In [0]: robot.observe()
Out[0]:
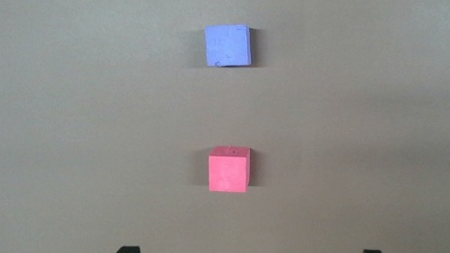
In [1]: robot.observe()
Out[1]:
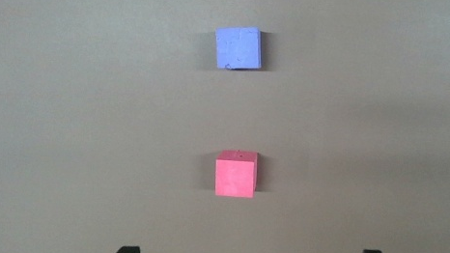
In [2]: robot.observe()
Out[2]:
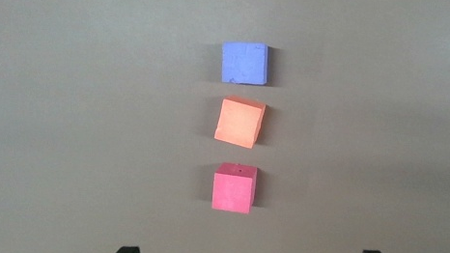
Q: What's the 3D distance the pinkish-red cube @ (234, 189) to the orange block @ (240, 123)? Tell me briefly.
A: They're about 10 cm apart.
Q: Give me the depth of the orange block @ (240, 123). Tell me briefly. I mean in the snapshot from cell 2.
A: Its depth is about 56 cm.
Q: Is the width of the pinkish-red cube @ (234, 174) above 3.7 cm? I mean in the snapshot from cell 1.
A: yep
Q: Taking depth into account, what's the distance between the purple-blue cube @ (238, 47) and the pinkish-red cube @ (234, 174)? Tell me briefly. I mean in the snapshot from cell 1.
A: My estimate is 19 cm.
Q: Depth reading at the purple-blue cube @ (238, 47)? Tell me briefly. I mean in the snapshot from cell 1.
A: Roughly 55 cm.
